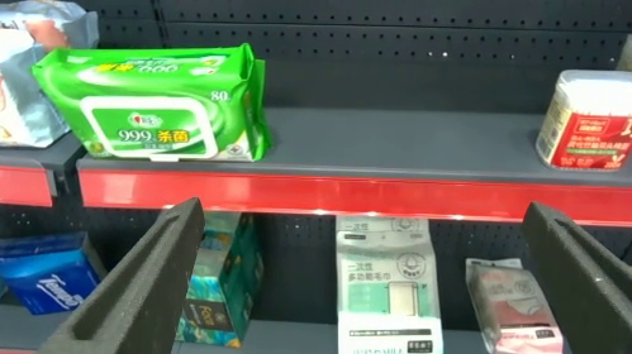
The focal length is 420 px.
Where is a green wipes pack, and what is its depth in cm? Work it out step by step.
Location: (162, 105)
Edge pixels: (58, 106), (260, 102)
Size in the image = √((260 - 58)² + (106 - 102)²) = 202 px
Physical size ≈ 18.4 cm
Distance = focal length · physical size / size in the image = 420 · 18.4 / 202 = 38.3 cm
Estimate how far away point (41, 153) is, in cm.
44.2
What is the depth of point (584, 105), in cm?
38.3
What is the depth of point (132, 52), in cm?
39.8
